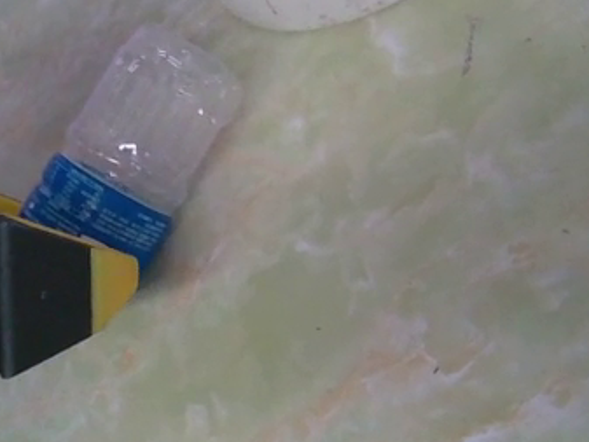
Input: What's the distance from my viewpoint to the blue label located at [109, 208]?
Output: 30.7 cm
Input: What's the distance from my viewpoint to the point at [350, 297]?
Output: 27.1 cm
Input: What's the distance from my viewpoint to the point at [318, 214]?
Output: 29.6 cm
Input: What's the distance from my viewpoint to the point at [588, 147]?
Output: 24.1 cm
